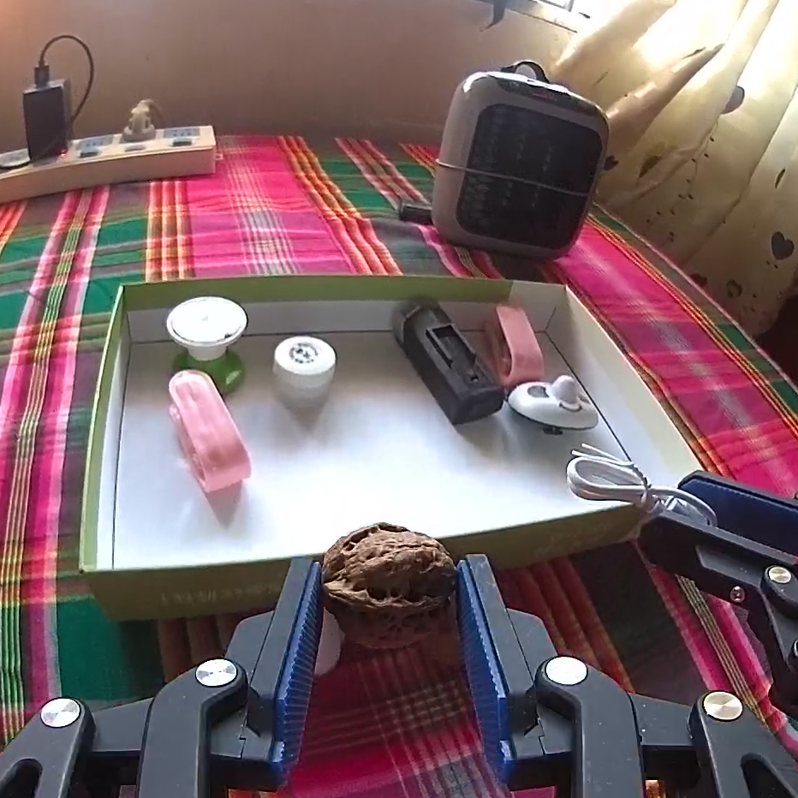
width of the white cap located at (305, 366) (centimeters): 2.6
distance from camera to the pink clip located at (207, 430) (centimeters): 18.3
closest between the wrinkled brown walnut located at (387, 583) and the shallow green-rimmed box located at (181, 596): wrinkled brown walnut
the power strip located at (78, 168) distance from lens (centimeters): 34.0
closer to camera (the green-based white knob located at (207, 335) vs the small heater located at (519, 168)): green-based white knob
